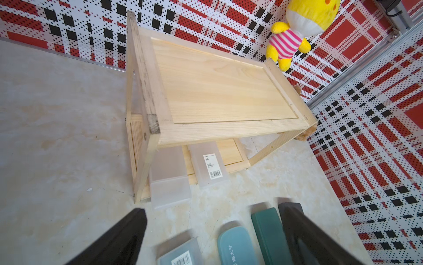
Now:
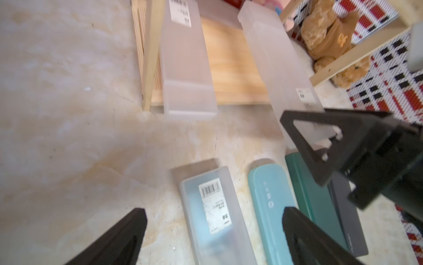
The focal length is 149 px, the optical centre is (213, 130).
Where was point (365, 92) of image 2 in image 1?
[322, 140]
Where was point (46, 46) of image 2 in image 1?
[63, 162]
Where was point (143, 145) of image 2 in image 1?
hidden
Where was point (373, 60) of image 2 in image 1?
[322, 115]
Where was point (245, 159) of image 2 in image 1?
[215, 225]
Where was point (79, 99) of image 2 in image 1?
[83, 199]
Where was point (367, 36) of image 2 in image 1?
[313, 97]
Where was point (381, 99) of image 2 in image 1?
[335, 146]
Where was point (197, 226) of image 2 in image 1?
out of view
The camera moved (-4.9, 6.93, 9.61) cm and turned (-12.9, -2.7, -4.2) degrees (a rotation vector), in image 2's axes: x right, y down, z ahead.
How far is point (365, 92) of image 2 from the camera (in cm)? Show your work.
In image 1: (322, 140)
Lens distortion: small
Without the rotation = (322, 140) rotated by (12.9, 2.7, 4.2) degrees = (334, 115)
Parallax in x = 334 − 365 = -31 px
Pixels from centre = 334 − 213 = 121 px
Depth = (focal length × move right − pixels from centre × move ahead) / parallax = (149 × (-4.9) − 121 × 9.61) / (-31) = (-730.1 − 1162.81) / (-31) = -1892.91 / (-31) = 61.1 cm
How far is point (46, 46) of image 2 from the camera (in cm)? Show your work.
In image 1: (63, 162)
Lens distortion: small, but non-square pixels can throw off triangulation
Estimated depth ≈ 18.4 cm
